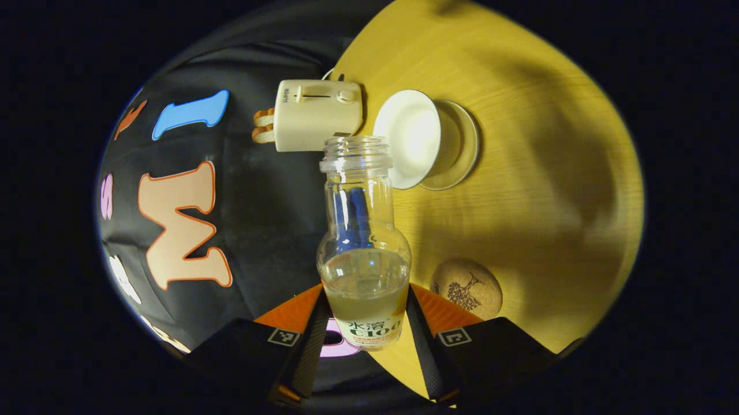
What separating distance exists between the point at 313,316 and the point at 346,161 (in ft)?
0.31

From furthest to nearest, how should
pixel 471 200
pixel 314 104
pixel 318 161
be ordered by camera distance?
pixel 318 161 > pixel 314 104 > pixel 471 200

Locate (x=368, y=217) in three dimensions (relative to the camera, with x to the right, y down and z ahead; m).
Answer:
(-0.001, 0.004, 0.093)

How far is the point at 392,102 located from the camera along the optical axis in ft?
0.44

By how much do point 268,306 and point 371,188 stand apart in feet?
1.72

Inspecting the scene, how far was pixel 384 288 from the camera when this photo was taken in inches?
3.60

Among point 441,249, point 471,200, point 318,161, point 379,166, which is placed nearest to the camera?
point 379,166

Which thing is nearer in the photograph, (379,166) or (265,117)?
(379,166)

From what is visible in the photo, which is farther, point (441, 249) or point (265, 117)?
point (265, 117)

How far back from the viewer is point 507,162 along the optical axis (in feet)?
0.33

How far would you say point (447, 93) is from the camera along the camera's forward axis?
135 mm

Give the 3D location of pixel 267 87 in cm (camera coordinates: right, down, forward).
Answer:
(-31.4, -42.9, 37.9)

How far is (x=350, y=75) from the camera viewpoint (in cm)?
33.8

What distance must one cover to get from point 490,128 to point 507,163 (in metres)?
0.04

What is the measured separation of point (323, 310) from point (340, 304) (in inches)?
0.66

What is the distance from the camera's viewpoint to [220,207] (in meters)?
0.35

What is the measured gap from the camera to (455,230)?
151 millimetres

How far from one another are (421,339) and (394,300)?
0.03 meters

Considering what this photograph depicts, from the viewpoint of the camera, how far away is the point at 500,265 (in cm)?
10.9

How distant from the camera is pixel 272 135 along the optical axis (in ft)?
1.00

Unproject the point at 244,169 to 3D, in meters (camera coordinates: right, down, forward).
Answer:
(-0.329, -0.122, 0.394)

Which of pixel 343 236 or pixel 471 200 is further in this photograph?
pixel 471 200

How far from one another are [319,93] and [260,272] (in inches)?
18.92
